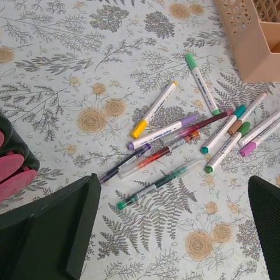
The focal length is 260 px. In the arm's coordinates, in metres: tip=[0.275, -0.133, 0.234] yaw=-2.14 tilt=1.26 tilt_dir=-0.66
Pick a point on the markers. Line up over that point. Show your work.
Markers: at (190, 134)
Where the gripper would land: (127, 216)
Gap right in the image ≈ 0.091 m
Gap up in the image ≈ 0.129 m
Image right, in the arm's axes = (cos(yaw), sin(yaw)) = (cos(-2.14), sin(-2.14)) = (-0.539, -0.842)
Image up, in the arm's axes = (-sin(yaw), cos(yaw)) = (0.842, -0.539)
Move = gap right * image right + gap up * image up = 0.091 * (-0.539, -0.842) + 0.129 * (0.842, -0.539) = (0.060, -0.146) m
New position = tip + move = (0.275, -0.133) + (0.060, -0.146) = (0.335, -0.279) m
Distance to move = sqrt(0.060^2 + (-0.146)^2) = 0.158 m
Lined up before the move (within 0.02 m)? 0.158 >= 0.02, so no
